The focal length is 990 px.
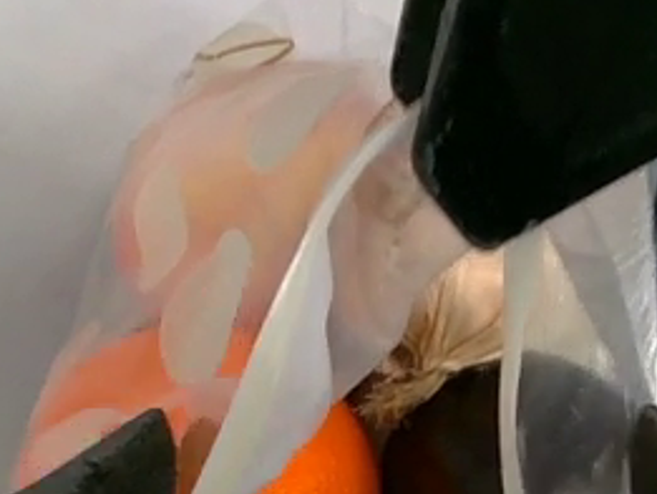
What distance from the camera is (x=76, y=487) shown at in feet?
0.377

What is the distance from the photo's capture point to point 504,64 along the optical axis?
0.259 feet

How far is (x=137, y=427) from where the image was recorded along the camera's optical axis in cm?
14.2

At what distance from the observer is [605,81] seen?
78mm

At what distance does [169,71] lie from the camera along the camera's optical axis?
1.140 feet

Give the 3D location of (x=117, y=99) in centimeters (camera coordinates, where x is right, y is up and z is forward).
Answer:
(-7.0, 5.0, 34.1)

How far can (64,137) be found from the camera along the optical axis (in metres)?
0.335

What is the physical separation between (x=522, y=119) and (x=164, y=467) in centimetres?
8.9

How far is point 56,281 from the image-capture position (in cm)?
32.6

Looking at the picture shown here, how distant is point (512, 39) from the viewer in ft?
0.253

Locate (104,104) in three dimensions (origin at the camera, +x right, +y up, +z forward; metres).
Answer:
(-0.074, 0.048, 0.340)

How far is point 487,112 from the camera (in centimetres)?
8.2

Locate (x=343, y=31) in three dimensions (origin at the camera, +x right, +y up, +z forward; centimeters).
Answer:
(0.6, 7.9, 36.5)
